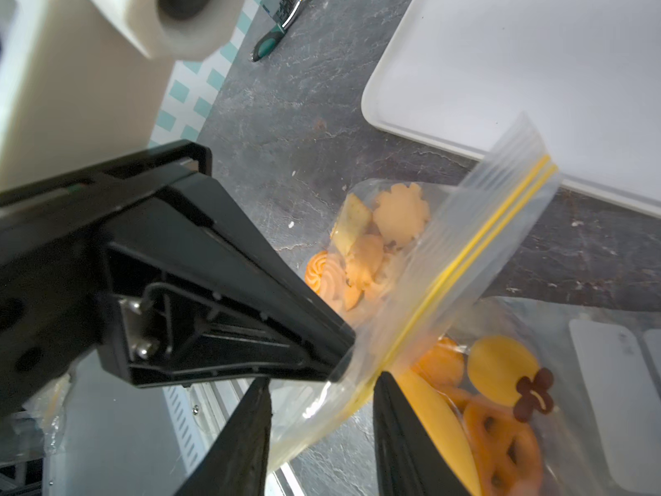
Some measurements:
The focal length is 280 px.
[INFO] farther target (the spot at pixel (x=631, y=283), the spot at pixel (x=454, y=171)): spot at pixel (x=454, y=171)
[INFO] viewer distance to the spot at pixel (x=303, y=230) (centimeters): 29.2
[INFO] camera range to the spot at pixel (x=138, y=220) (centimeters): 7.8
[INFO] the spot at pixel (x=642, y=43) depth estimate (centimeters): 16.3
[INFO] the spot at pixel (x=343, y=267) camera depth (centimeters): 22.7
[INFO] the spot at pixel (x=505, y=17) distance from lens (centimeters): 21.1
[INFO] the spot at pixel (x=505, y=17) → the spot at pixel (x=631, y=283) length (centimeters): 19.1
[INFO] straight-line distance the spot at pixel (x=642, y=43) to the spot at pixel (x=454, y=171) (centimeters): 11.1
